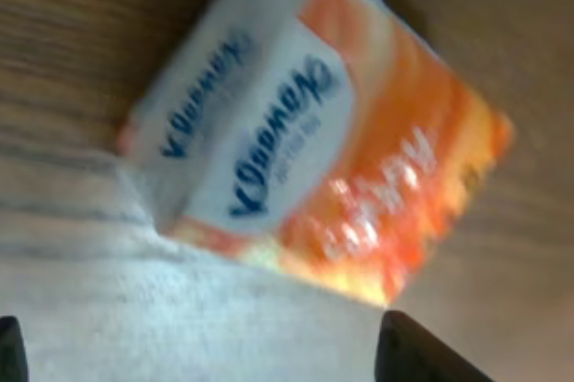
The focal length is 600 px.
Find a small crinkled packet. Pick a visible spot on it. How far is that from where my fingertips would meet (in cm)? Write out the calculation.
Where the fingertips would meet: at (198, 345), depth ≈ 9.5 cm
Small crinkled packet: at (310, 144), depth ≈ 10.6 cm
Ahead = object depth − fingertip depth = 10.6 − 9.5 = 1.1 cm
Right of the fingertips ≈ 2.0 cm
Down from the fingertips ≈ -3.2 cm
Distance = √(ahead² + right² + down²) = √(1.1² + 2.0² + (-3.2)²) = 3.9 cm
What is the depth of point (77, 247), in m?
0.126
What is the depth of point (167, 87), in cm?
11.5
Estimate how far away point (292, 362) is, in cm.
18.6
